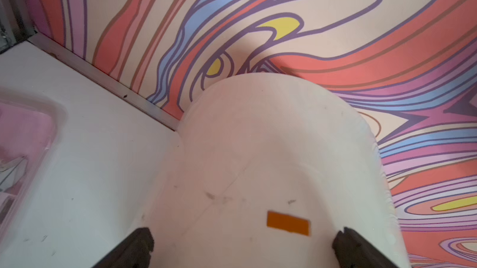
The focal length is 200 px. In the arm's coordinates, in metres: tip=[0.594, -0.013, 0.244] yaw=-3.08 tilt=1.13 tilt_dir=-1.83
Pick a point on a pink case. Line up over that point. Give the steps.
Pink case: pixel (14, 129)
Where the gripper would land: (243, 240)
Gap right in the image: about -0.172 m
Gap up in the image: about 0.114 m
Image right, in the arm's axes = (cos(yaw), sin(yaw)) = (cos(-3.08), sin(-3.08)) = (-0.998, -0.062)
Image up, in the arm's axes = (-sin(yaw), cos(yaw)) = (0.062, -0.998)
Move = gap right * image right + gap up * image up = -0.172 * (-0.998, -0.062) + 0.114 * (0.062, -0.998) = (0.179, -0.103) m
Target = tip + move = (0.594, -0.013) + (0.179, -0.103) = (0.773, -0.116) m
Distance to move = sqrt(0.179^2 + (-0.103)^2) = 0.207 m
Lined up before the move (within 0.02 m)? 0.207 >= 0.02, so no
